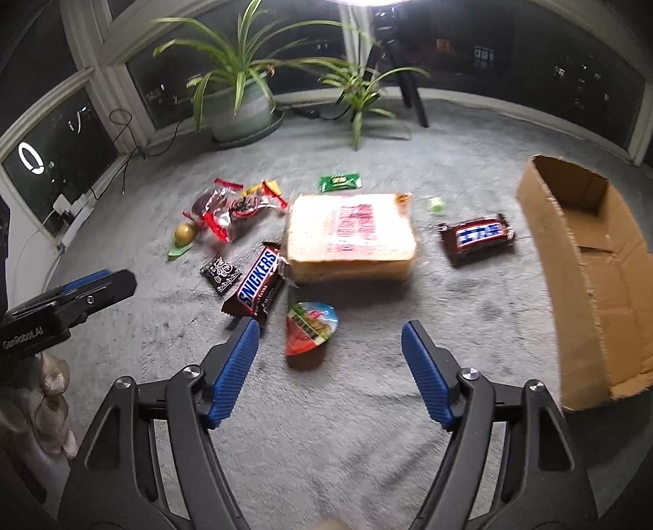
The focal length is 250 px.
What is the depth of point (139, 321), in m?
0.223
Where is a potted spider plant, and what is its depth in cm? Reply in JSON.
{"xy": [223, 96], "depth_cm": 32.0}
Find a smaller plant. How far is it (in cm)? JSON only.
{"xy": [361, 94], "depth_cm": 31.4}
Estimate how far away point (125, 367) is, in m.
0.189
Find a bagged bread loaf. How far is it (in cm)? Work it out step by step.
Location: (338, 236)
Edges: (287, 239), (414, 237)
Apparent span = sqrt((414 - 287)**2 + (239 - 237)**2) = 127 px
Real span ~ 10.3 cm
Depth = focal length * real span / apparent span = 250 * 10.3 / 127 = 20.3 cm
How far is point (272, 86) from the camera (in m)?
0.494
